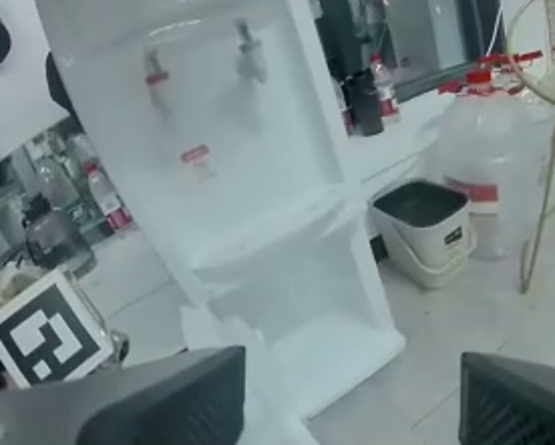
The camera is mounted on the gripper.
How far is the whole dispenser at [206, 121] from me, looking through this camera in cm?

38.2

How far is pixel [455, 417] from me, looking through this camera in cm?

47.3

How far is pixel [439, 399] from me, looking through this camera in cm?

52.1

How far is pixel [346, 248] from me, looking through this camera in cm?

56.0

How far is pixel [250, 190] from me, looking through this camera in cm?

43.1

